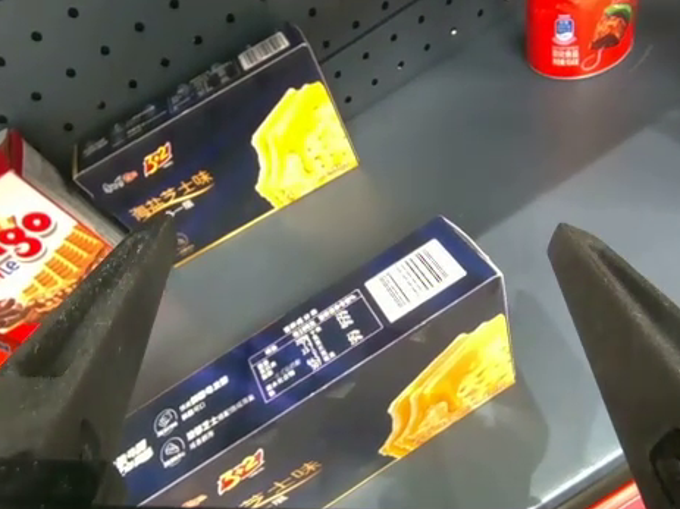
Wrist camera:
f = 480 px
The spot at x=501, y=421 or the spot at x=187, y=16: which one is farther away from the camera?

the spot at x=187, y=16

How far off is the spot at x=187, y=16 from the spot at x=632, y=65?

29.0 centimeters

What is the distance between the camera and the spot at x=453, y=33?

38.3 centimeters

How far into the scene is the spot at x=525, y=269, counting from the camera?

27.6 centimeters

